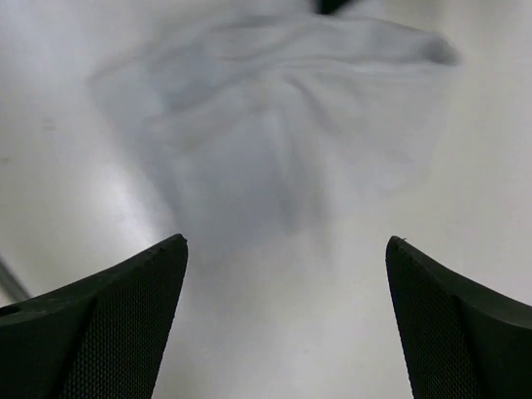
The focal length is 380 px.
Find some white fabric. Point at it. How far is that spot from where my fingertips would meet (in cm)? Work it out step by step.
Where the fingertips would meet: at (285, 243), depth ≈ 14.9 cm
White fabric: at (275, 116), depth ≈ 27.5 cm
Forward = object depth - fingertip depth = 27.5 - 14.9 = 12.6 cm
Right of the fingertips ≈ -1.2 cm
Down from the fingertips ≈ -7.5 cm
Distance = √(forward² + right² + down²) = √(12.6² + (-1.2)² + (-7.5)²) = 14.7 cm
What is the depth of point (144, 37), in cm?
23.7
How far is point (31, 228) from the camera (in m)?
0.280
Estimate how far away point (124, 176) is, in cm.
27.5
